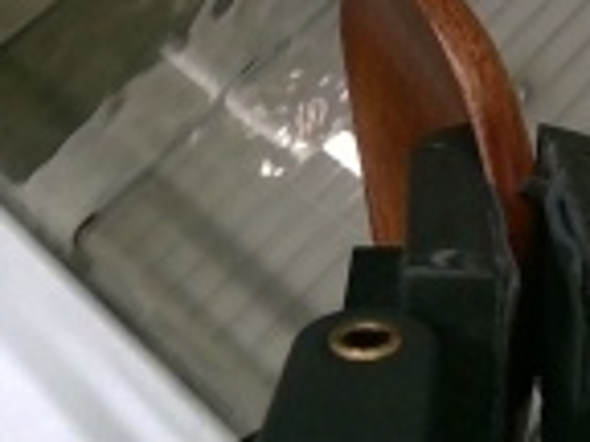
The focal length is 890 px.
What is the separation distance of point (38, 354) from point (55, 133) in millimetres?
68

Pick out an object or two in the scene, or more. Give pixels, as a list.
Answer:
- wooden spoon (411,75)

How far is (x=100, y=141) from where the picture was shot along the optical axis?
29.6 centimetres

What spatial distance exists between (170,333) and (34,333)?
0.134ft

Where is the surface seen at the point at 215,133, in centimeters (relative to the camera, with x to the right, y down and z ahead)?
(-2.4, -2.9, 28.9)

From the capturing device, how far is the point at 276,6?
30.7cm

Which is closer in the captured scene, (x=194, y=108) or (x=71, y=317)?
(x=71, y=317)

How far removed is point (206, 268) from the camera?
0.270 metres

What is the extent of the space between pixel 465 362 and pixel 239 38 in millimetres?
243

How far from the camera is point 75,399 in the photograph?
0.261 m

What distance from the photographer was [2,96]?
257 millimetres

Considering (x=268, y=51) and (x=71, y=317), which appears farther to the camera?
(x=268, y=51)

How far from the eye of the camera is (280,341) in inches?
10.05

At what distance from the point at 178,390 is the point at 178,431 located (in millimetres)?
11

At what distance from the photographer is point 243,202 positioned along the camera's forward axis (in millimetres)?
277

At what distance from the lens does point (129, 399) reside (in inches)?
10.14

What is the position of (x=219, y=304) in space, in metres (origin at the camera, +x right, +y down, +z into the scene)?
(-0.020, 0.023, 0.264)
